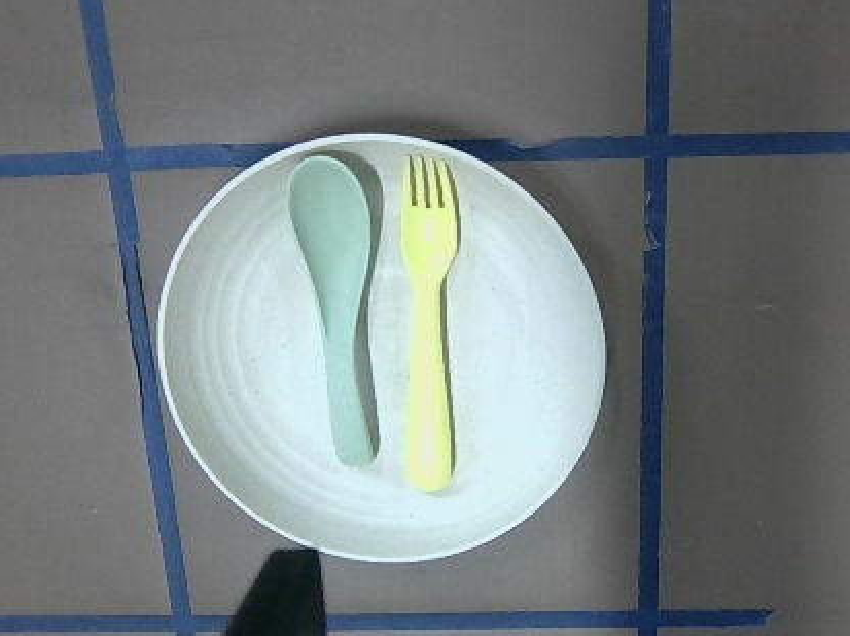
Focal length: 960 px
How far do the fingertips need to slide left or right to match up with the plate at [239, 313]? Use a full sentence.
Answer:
The lateral move that lines the hand up with the plate at [239, 313] is 15.7 cm to the left.
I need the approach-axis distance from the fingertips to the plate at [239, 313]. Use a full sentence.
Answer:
Along the gripper's pointing direction, the plate at [239, 313] lies ahead of the fingertips by 28.4 cm.
